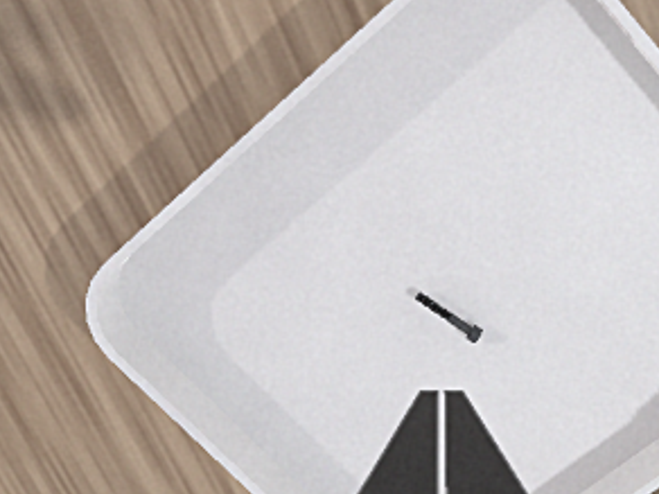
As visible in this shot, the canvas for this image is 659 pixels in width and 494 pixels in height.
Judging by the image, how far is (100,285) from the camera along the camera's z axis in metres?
0.253

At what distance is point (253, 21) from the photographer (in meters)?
0.237

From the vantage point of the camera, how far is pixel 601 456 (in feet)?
0.870

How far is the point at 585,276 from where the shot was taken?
0.245 metres

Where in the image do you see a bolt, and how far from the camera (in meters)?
(450,316), 0.253 meters

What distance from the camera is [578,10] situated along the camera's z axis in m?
0.218

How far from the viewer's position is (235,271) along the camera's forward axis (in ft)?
0.860

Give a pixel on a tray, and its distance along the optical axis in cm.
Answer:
[497, 222], 24.3 cm
